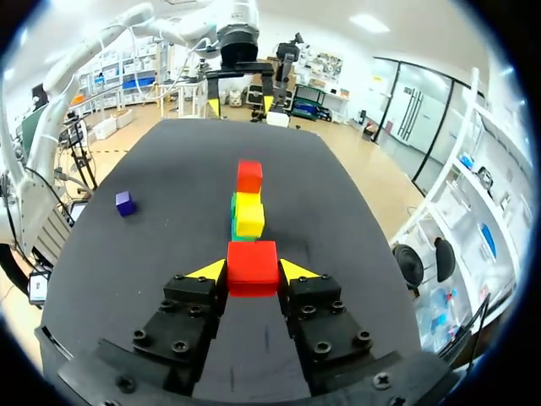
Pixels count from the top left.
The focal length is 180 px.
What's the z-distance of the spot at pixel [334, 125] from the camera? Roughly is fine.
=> 376 cm.
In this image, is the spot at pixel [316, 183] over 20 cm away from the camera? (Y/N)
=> Y.
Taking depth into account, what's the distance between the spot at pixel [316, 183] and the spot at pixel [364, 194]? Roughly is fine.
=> 179 cm.
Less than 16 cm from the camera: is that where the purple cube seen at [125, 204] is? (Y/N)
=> N.
